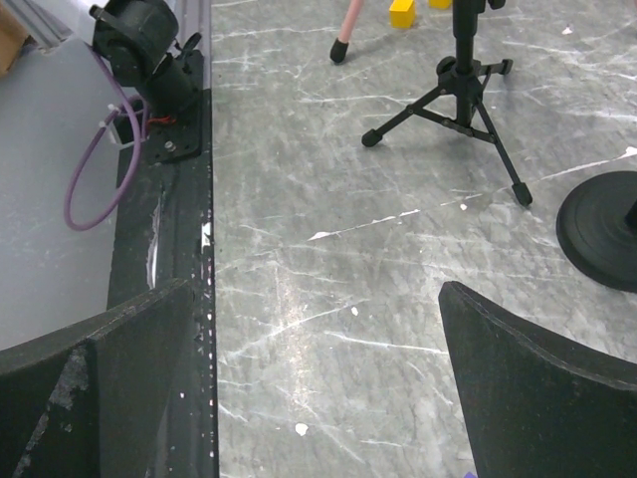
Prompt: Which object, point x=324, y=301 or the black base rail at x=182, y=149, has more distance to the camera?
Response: The black base rail at x=182, y=149.

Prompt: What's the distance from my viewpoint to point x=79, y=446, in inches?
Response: Around 3.4 inches.

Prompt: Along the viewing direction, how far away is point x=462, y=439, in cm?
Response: Around 31.5 centimeters.

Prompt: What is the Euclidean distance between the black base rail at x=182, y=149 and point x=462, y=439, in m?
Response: Around 0.433 meters.

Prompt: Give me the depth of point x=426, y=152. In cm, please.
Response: Around 44.7 centimeters.

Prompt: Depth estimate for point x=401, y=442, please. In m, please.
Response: Around 0.325 meters.

